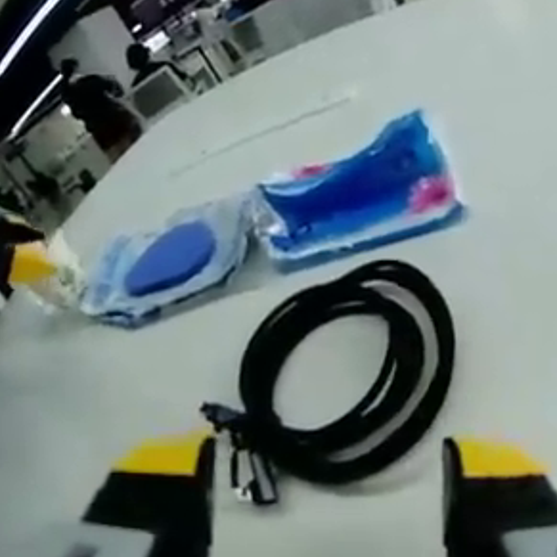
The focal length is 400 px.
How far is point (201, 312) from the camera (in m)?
0.28
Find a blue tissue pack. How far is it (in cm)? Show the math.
Pixel: (372, 200)
Opposite edges: (257, 229), (446, 163)
Apparent size = √((446 - 257)² + (229 - 163)²) = 200 px
Actual size ≈ 13.5 cm
Depth = focal length × actual size / apparent size = 400 × 13.5 / 200 = 27.0 cm
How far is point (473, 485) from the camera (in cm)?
7.8
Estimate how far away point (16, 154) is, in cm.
428.5
